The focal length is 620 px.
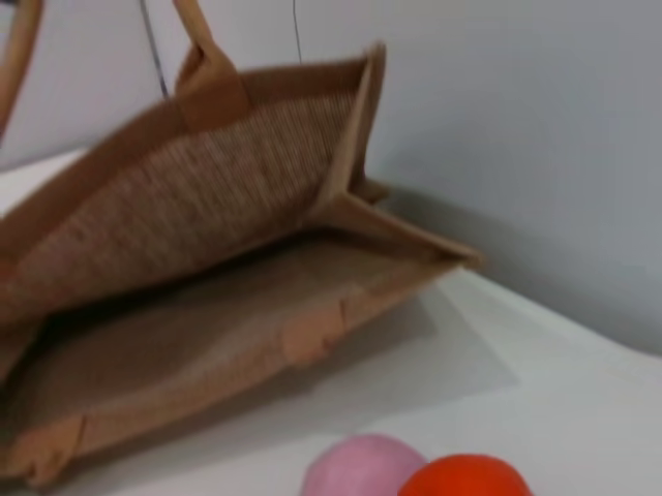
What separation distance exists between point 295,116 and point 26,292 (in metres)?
0.218

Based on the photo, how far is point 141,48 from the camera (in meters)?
0.966

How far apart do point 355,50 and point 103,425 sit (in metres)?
0.396

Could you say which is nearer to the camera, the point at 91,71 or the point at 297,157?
the point at 297,157

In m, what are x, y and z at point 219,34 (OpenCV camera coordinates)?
(-0.150, -0.274, 0.803)

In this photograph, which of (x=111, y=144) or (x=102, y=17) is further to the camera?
(x=102, y=17)

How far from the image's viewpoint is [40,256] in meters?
0.415

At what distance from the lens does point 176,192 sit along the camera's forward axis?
1.351 feet

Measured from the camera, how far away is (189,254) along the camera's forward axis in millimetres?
453

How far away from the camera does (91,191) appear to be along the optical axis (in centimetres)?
39.9

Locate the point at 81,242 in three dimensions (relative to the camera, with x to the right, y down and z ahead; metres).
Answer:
(-0.170, -0.005, 0.417)

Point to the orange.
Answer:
(465, 478)

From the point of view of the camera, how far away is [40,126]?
0.925 m

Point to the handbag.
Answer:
(208, 207)

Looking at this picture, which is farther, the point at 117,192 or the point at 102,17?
the point at 102,17

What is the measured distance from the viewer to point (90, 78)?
940mm

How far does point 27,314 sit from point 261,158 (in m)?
0.201

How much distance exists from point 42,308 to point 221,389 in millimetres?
162

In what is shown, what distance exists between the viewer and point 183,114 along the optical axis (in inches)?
14.85
